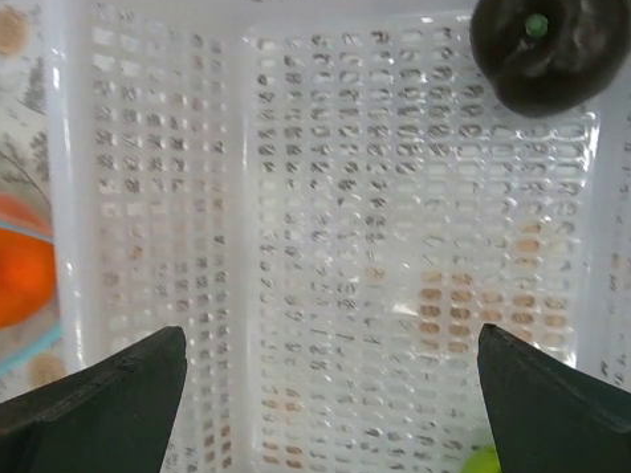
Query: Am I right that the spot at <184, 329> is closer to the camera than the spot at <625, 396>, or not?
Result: Nope
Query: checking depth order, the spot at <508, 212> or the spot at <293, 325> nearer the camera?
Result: spot at <508, 212>
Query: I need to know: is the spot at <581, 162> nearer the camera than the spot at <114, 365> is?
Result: Nope
